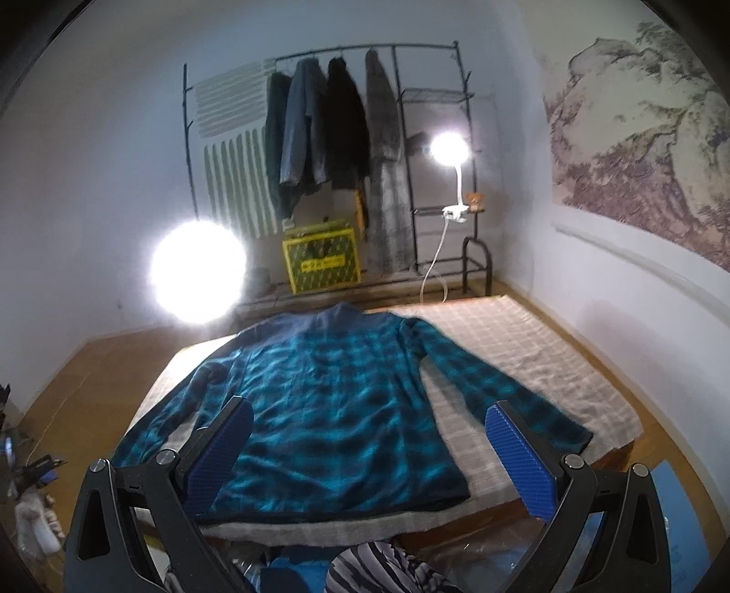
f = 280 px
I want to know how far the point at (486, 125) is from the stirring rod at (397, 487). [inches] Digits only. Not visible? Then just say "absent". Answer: absent
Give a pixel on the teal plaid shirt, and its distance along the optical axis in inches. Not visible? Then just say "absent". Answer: (338, 411), 20.3 inches
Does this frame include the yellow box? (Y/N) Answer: Y
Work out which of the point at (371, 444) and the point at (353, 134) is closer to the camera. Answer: point at (371, 444)
